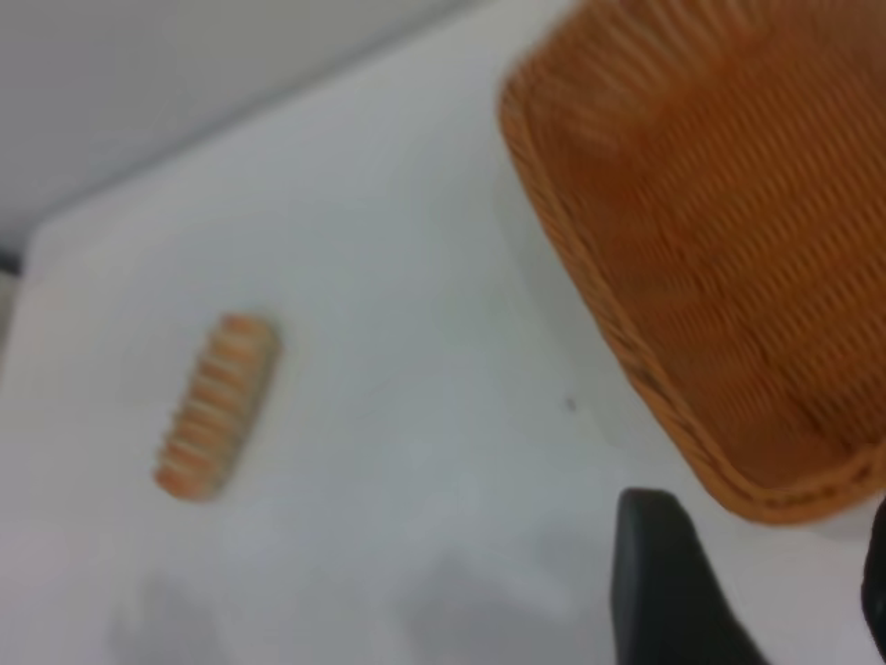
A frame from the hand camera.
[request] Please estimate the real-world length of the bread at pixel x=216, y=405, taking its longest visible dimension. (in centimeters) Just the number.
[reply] 14
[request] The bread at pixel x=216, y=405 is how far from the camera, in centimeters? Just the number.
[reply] 59
